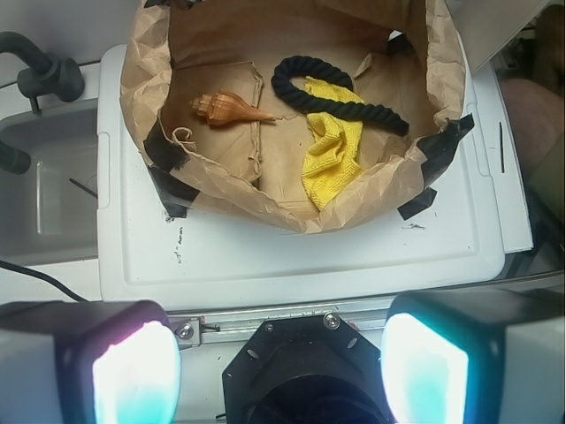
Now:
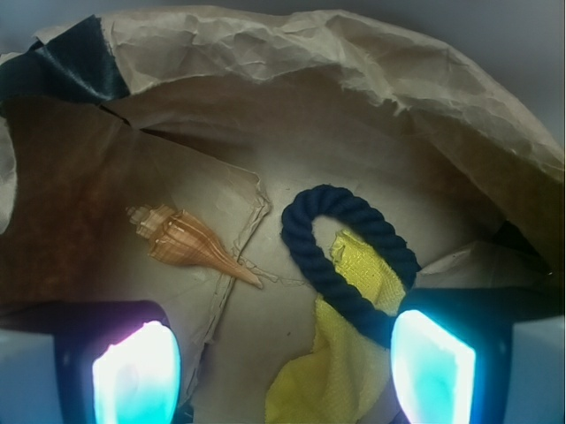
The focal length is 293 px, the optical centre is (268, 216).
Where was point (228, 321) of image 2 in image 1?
[263, 148]
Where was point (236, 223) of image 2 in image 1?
[249, 95]
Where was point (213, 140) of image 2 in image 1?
[219, 57]
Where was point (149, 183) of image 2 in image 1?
[190, 92]
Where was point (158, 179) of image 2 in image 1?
[195, 88]
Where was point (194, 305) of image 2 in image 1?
[241, 146]
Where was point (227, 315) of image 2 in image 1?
[262, 145]
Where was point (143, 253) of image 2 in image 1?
[201, 130]
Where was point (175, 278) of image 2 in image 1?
[225, 137]
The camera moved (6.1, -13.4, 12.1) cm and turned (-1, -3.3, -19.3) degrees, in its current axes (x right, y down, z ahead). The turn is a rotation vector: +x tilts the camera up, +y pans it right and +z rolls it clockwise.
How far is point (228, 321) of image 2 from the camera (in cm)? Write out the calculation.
Same point in image 1: (263, 148)
Lens distortion: small
Corrected for the turn = (263, 148) rotated by (1, 3.3, 19.3) degrees = (303, 147)
Disparity in y = 147 - 321 = -174 px
Pixels from centre = 147 - 216 = -69 px
Depth = (focal length * move down - pixels from centre * move ahead) / disparity = (293 * (-13.4) - (-69) * 12.1) / (-174) = (-3926.2 - (-834.9)) / (-174) = -3091.3 / (-174) = 17.8 cm
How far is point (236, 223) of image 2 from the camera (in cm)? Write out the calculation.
Same point in image 1: (249, 95)
Lens distortion: small
Corrected for the turn = (249, 95) rotated by (1, 3.3, 19.3) degrees = (308, 92)
Disparity in y = 92 - 223 = -131 px
Pixels from centre = 92 - 216 = -124 px
Depth = (focal length * move down - pixels from centre * move ahead) / disparity = (293 * (-13.4) - (-124) * 12.1) / (-131) = (-3926.2 - (-1500.4)) / (-131) = -2425.8 / (-131) = 18.5 cm
